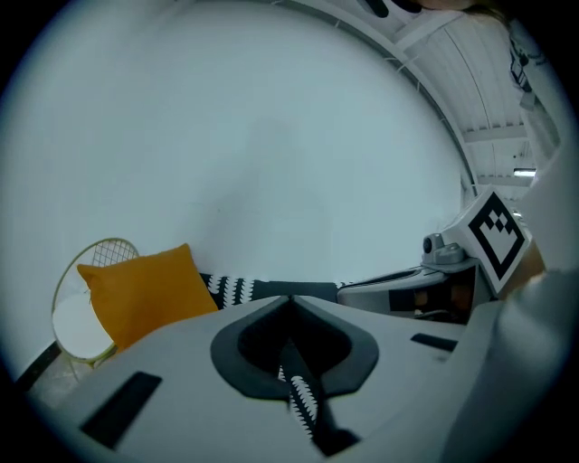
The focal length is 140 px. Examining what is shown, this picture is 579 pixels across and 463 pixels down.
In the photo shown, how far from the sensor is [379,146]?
2.503 ft

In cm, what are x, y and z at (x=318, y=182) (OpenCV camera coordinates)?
(14.8, -25.0, 67.0)

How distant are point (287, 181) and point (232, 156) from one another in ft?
0.906

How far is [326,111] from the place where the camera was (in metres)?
0.629

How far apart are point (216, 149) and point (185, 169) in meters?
0.162

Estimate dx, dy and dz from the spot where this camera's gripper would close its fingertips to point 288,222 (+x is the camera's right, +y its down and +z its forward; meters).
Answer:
(-0.017, -0.091, 0.539)

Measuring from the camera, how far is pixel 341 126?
0.667 metres

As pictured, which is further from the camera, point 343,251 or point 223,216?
point 343,251

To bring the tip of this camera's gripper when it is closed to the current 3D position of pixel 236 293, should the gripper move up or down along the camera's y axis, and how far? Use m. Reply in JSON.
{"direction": "down", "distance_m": 0.220}

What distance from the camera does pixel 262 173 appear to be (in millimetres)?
589

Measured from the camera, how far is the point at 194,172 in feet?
1.633

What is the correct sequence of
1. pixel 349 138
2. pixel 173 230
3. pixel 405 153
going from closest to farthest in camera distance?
1. pixel 173 230
2. pixel 349 138
3. pixel 405 153

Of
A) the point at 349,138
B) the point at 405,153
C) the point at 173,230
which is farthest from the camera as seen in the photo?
the point at 405,153

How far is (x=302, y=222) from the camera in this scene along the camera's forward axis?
2.195 ft

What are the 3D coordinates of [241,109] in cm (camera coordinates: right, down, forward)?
(-23.6, -58.5, 51.0)

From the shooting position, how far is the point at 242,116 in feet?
1.701

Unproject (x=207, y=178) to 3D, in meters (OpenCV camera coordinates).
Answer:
(-0.358, -0.228, 0.521)

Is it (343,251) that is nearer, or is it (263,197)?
(263,197)

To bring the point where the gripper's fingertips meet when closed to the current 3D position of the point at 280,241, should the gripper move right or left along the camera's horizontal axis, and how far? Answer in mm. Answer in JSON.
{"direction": "left", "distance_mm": 56}

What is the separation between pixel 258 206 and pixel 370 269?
0.820 m

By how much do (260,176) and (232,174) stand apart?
0.125m

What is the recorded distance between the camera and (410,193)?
91.6 centimetres

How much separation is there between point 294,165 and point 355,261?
66.6cm

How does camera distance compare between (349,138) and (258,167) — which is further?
(349,138)

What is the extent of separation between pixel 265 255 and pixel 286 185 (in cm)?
34.5

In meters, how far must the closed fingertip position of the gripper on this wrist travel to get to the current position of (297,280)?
0.618

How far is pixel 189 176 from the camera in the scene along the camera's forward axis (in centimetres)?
49.5
